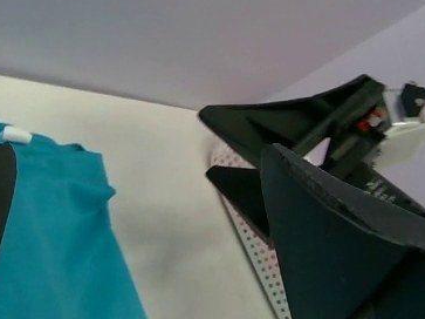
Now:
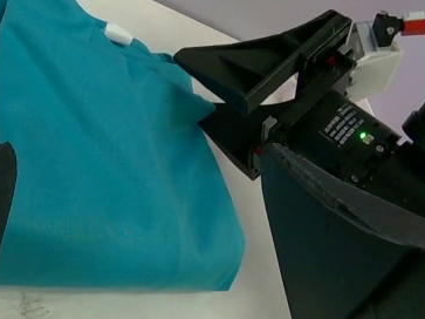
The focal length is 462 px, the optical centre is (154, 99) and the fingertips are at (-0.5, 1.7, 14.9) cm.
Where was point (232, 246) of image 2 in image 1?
out of view
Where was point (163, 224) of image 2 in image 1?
out of view
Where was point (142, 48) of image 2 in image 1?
[47, 142]
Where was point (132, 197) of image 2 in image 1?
[10, 299]
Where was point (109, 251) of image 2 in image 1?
out of view
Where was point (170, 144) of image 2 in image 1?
[65, 238]
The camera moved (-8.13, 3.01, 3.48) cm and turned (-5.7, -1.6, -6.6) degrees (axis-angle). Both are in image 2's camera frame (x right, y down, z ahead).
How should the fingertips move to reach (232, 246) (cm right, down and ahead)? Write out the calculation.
In image 1: out of view, so can't triangulate
Depth by eye ≈ 32.9 cm
Right of the camera = (x − centre x) × depth ÷ focal length = (232 − 154) × 32.9 ÷ 462 = 5.6 cm
Down from the camera = (y − centre y) × depth ÷ focal length = (246 − 99) × 32.9 ÷ 462 = 10.5 cm
Offset = (right, down, depth) − fingertips = (5.6, 10.5, 32.9) − (-0.5, 1.7, 14.9) = (6.1, 8.8, 18.0) cm
Is that point where the fingertips would close? no
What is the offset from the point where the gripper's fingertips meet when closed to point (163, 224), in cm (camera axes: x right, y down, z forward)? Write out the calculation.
In image 1: out of view, so can't triangulate
Depth by eye ≈ 26.9 cm
Right of the camera = (x − centre x) × depth ÷ focal length = (163 − 154) × 26.9 ÷ 462 = 0.5 cm
Down from the camera = (y − centre y) × depth ÷ focal length = (224 − 99) × 26.9 ÷ 462 = 7.3 cm
Offset = (right, down, depth) − fingertips = (0.5, 7.3, 26.9) − (-0.5, 1.7, 14.9) = (1.0, 5.6, 12.0) cm
Is that point where the fingertips would close? no
